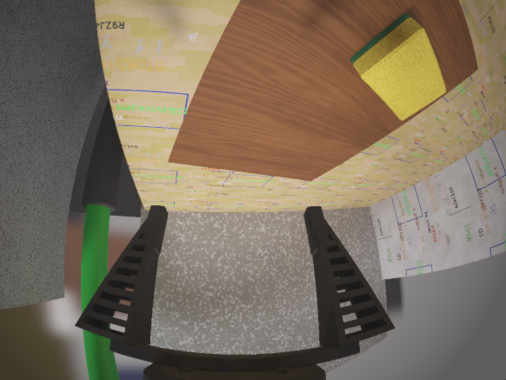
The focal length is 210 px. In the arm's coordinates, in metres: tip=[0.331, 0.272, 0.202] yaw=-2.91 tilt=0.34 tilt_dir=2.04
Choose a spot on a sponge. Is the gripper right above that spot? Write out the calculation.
Sponge: pixel (401, 67)
Going straight down, the gripper lands at: (224, 69)
Offset right in the picture ≈ 0.146 m
Offset up in the picture ≈ 0.036 m
Picture right, in the arm's axes = (cos(yaw), sin(yaw)) = (cos(-2.91), sin(-2.91)) = (-0.973, -0.230)
Picture up, in the arm's axes = (-sin(yaw), cos(yaw)) = (0.230, -0.973)
Move = offset right × picture right + offset up × picture up = 0.146 × (-0.973, -0.230) + 0.036 × (0.230, -0.973) = (-0.134, -0.069) m
Target = tip + move = (0.331, 0.272) + (-0.134, -0.069) = (0.197, 0.203) m
Distance to move = √((-0.134)² + (-0.069)²) = 0.151 m
Lined up (within 0.02 m)? 0.151 ≥ 0.02, so no
